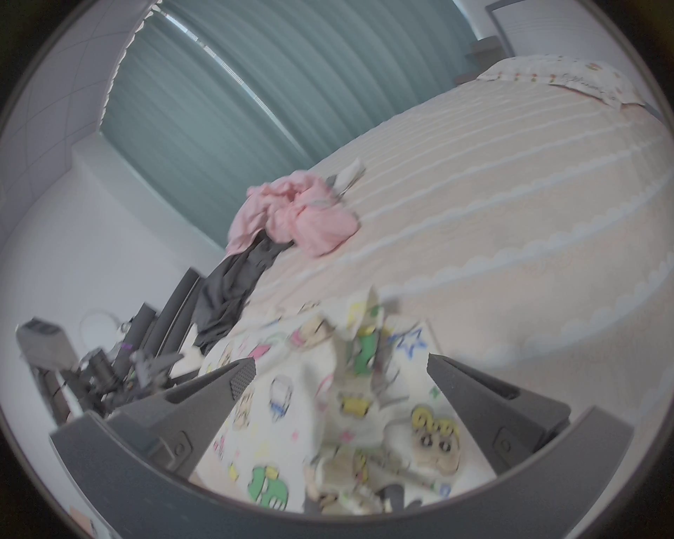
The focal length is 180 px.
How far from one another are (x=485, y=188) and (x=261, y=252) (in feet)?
1.440

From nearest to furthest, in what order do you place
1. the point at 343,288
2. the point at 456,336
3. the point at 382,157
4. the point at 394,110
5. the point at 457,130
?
the point at 456,336
the point at 343,288
the point at 457,130
the point at 382,157
the point at 394,110

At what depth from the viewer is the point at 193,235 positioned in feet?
6.335

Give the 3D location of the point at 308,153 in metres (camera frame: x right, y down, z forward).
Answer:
(-0.227, -0.928, 1.297)

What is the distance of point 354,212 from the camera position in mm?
333

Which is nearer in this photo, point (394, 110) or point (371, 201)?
point (371, 201)

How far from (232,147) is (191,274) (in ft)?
4.906

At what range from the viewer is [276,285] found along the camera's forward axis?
34.6 centimetres

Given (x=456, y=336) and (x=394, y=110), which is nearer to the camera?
(x=456, y=336)

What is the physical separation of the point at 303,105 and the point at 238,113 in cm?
53.2

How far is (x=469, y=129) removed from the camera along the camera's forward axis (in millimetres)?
276

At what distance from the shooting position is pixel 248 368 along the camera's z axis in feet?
0.279

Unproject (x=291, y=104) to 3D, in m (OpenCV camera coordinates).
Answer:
(-0.324, -1.199, 1.009)

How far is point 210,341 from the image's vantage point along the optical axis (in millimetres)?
350

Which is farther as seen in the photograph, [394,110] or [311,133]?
[311,133]

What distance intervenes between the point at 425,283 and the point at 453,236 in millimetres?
61

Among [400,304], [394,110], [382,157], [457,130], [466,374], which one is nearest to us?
[466,374]

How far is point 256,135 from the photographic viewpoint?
1182 mm

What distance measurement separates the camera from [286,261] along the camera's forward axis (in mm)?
388

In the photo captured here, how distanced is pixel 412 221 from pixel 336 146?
1359 millimetres

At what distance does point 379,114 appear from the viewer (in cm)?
103.3

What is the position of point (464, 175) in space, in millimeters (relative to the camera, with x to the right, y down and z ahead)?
(183, -135, 208)

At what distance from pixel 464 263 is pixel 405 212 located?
12.1cm
